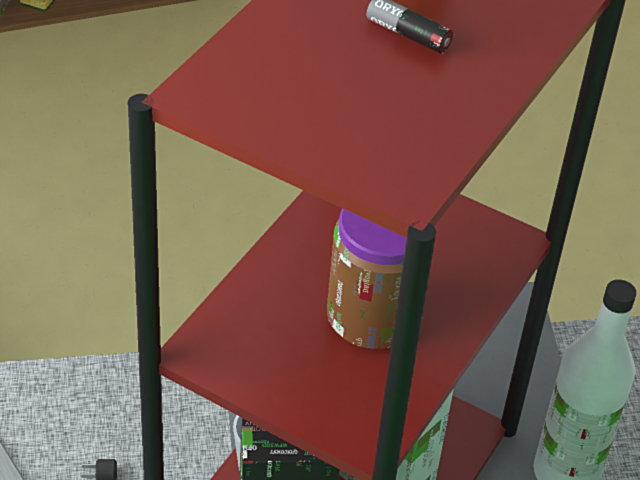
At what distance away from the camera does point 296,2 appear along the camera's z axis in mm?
1241

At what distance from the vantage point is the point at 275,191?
3256 millimetres

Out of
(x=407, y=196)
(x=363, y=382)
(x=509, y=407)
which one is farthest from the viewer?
(x=509, y=407)

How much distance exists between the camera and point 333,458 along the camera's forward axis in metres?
1.305

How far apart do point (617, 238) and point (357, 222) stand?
6.527 feet

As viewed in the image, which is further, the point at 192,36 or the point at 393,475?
the point at 192,36

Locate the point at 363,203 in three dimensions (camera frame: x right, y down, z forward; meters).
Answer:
(0.031, -0.026, 1.082)

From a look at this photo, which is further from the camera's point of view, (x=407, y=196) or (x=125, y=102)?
(x=125, y=102)

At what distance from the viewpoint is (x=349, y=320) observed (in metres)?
1.365

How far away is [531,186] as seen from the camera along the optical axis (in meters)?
3.314

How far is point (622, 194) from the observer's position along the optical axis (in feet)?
10.871

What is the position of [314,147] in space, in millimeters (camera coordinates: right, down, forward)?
(-4, -68, 1120)

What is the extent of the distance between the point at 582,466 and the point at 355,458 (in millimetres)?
418

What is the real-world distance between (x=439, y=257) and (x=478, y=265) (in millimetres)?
39

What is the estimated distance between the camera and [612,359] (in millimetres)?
1525

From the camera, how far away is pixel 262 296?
4.676 feet

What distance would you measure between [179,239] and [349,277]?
6.034 ft
